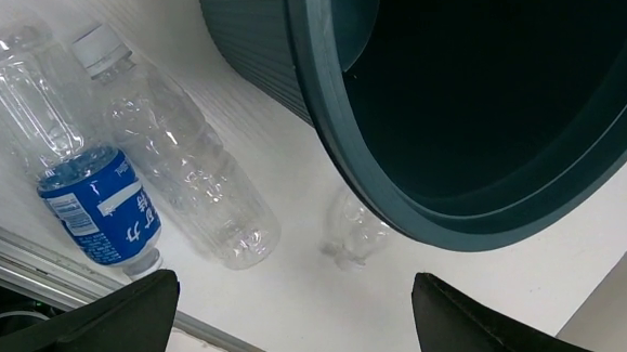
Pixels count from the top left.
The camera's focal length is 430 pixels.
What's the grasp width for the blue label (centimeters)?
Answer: 5.9 centimetres.
